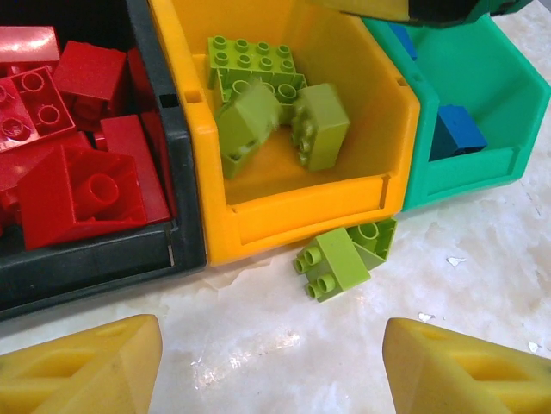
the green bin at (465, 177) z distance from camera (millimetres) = 221
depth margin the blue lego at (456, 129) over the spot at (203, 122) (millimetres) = 116
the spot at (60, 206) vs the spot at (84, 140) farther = spot at (84, 140)
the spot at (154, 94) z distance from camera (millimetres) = 135
